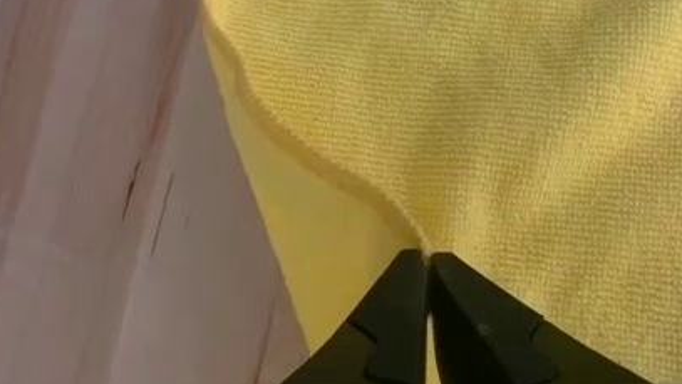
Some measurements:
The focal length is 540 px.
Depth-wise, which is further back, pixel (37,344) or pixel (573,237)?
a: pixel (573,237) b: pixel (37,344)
b
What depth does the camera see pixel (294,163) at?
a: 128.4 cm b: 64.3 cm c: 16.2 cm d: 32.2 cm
c
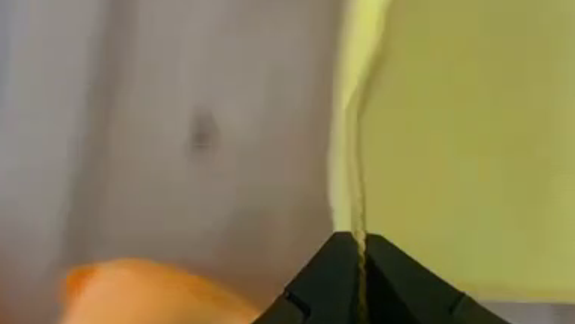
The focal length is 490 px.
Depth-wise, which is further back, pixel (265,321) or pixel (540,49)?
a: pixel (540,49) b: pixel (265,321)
a
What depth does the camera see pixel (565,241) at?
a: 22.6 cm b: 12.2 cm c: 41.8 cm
a
